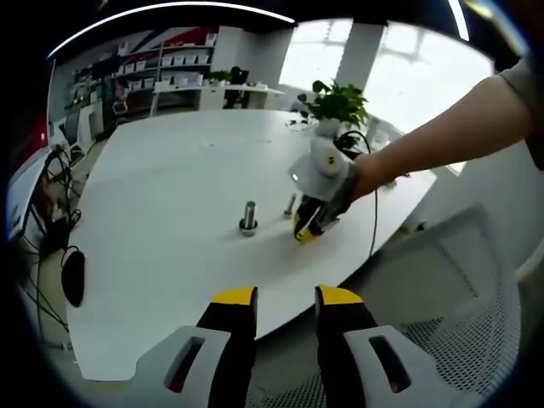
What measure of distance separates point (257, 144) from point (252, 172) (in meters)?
0.225

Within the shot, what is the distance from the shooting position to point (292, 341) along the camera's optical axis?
21.0cm

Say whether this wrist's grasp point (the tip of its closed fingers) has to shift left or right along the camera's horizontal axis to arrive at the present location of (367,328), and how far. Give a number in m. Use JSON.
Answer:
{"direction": "right", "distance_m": 0.039}

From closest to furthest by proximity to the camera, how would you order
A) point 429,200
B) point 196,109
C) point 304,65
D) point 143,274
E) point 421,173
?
point 143,274, point 421,173, point 429,200, point 196,109, point 304,65

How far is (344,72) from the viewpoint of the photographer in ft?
8.842

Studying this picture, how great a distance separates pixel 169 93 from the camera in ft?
10.365

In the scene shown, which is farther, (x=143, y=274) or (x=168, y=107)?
(x=168, y=107)

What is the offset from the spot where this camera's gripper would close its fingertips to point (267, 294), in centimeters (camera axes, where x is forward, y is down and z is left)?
(13.6, 8.7, 2.2)

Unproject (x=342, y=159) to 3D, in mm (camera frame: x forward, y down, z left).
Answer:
(204, -58, -72)

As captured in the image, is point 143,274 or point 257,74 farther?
point 257,74

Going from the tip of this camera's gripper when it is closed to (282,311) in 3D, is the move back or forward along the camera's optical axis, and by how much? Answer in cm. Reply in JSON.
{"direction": "forward", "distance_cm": 11.9}

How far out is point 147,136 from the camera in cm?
57.8

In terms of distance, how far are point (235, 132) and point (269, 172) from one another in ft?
1.191

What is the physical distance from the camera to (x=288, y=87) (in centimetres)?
377.2

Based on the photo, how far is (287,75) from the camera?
3646 millimetres

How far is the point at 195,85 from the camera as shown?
227.4 cm

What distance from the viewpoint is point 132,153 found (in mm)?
463

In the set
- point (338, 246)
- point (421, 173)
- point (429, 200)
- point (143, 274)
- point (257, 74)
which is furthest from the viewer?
point (257, 74)

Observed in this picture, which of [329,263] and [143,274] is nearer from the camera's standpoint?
[143,274]

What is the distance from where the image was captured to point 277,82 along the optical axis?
3.874m

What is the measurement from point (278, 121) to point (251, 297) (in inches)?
43.38

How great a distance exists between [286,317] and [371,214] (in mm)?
391

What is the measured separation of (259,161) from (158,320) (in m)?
0.521

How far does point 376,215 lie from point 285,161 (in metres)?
0.349

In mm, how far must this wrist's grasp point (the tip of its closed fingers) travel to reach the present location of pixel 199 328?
74

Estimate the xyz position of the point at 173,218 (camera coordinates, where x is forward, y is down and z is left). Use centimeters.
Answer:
(32.3, 2.2, 22.6)

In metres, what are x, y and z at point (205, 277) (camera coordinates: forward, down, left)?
(0.254, 0.112, 0.125)
